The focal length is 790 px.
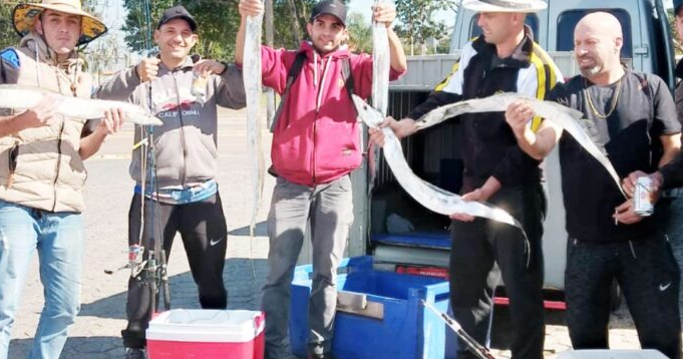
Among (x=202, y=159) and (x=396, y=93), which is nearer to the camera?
(x=202, y=159)

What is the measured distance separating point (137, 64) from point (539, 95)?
2279 millimetres

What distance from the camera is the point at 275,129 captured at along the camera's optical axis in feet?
15.5

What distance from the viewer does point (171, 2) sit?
3117 centimetres

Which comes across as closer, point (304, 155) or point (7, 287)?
point (7, 287)

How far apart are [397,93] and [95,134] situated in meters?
2.75

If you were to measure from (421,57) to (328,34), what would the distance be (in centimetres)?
126

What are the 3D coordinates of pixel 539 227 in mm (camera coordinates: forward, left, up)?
(4212, -1042, -250)

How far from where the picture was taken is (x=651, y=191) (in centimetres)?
353

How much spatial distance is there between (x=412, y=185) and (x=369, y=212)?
1877mm

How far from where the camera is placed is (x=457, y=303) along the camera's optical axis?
434 centimetres

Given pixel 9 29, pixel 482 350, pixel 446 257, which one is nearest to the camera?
pixel 482 350

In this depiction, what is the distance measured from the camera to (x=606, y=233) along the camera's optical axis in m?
3.74

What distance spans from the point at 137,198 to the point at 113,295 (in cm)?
240

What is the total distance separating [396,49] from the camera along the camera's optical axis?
14.3 feet

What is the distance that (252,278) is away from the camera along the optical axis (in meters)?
7.44

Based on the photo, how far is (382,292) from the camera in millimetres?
5402

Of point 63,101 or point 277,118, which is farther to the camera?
point 277,118

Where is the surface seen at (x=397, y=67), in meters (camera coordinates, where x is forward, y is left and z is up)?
(4.45, -0.32, 0.63)

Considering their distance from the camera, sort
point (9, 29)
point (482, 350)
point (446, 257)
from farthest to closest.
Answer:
point (9, 29), point (446, 257), point (482, 350)

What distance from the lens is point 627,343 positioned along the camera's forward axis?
549cm

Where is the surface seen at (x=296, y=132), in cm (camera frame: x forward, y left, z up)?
(461, 26, 27)

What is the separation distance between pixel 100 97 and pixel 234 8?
28723 mm
